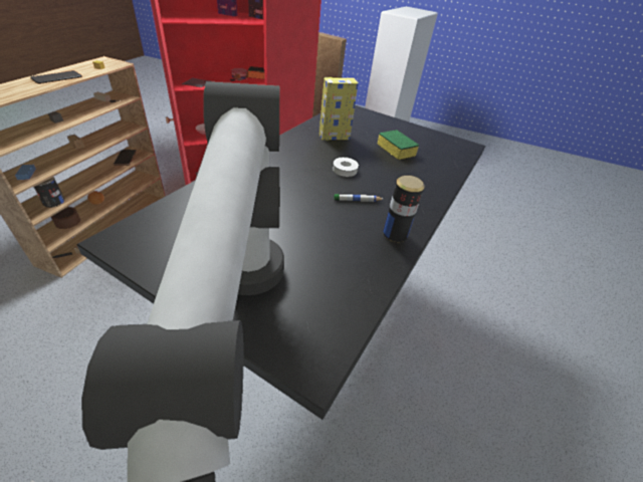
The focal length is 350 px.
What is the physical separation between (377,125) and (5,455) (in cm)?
147.9

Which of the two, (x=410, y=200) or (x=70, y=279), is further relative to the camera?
(x=70, y=279)

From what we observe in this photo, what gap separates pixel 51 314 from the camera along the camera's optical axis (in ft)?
4.351

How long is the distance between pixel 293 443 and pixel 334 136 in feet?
3.106

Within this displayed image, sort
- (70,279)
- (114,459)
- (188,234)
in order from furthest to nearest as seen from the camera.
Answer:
(70,279) → (114,459) → (188,234)

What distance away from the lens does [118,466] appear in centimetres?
98.7

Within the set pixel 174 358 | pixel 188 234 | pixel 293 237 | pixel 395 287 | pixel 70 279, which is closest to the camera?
pixel 174 358

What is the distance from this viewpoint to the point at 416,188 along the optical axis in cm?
64.6

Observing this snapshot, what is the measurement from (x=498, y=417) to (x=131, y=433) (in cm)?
128.5

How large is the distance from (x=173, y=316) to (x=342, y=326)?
1.064 feet

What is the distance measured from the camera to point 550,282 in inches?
67.41

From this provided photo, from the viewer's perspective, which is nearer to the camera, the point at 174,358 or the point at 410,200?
the point at 174,358

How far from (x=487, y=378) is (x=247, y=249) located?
1156mm

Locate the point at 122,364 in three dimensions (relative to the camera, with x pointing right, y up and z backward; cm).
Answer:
(-14.3, -8.8, -25.1)

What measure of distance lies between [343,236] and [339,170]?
0.248 metres

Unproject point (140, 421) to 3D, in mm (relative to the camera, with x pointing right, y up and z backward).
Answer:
(-127, -127, -246)

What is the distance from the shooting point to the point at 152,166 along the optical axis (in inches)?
70.63

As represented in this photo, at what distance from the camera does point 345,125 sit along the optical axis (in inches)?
41.14

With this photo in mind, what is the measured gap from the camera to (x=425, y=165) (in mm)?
1002

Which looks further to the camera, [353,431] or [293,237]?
[353,431]

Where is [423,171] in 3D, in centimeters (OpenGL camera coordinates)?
(28.4, 19.4, -97.4)

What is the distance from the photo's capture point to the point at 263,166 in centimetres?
50.9

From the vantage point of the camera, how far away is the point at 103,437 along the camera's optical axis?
0.813 ft
